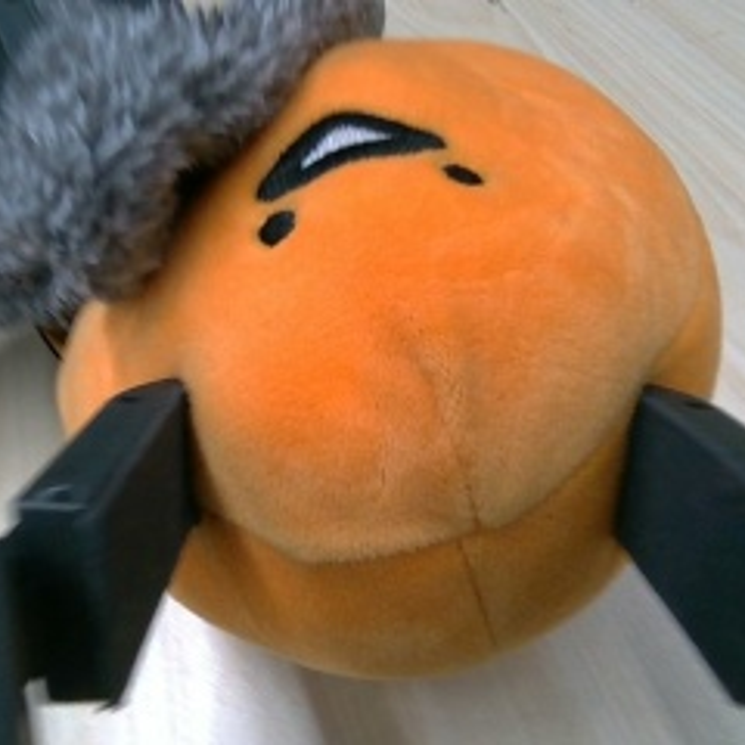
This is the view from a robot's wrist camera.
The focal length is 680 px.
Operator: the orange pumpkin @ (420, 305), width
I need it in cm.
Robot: approx. 9.7 centimetres
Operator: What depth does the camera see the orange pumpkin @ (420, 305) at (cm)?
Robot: approx. 8.1 centimetres
